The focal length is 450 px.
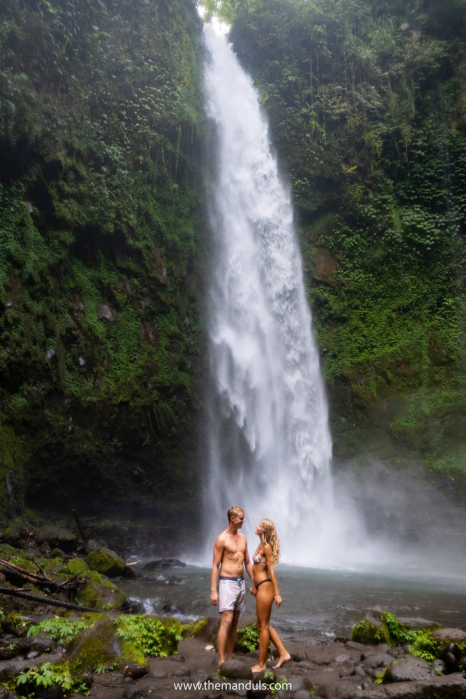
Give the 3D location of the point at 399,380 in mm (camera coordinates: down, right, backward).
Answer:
(1004, 5438, -14750)

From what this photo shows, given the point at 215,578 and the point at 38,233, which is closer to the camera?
the point at 215,578

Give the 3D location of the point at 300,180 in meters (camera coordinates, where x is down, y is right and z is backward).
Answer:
(-6.45, 2.56, -17.19)

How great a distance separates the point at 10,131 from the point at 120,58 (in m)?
5.98

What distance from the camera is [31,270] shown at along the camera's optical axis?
11.0 m

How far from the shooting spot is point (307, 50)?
61.2 ft

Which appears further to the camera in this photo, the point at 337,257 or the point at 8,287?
the point at 337,257

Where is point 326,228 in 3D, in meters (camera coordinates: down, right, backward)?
(-4.56, 3.54, -17.05)

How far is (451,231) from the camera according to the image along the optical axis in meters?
15.6

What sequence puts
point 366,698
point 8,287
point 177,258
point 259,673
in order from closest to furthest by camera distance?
point 366,698
point 259,673
point 8,287
point 177,258

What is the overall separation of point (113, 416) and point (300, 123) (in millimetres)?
13418

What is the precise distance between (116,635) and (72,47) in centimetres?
1511

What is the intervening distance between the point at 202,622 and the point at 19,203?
403 inches

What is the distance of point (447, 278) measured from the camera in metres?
15.2

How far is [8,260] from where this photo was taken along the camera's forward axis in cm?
1059

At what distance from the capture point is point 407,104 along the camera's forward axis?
17312 mm

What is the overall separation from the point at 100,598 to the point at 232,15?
23205mm

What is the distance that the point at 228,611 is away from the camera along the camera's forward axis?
12.1 feet

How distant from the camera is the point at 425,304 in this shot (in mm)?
15250

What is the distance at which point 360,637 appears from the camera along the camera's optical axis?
4695 mm

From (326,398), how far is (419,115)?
1150 cm

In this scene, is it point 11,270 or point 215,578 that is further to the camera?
point 11,270

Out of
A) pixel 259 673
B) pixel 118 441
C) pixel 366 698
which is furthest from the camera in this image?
pixel 118 441
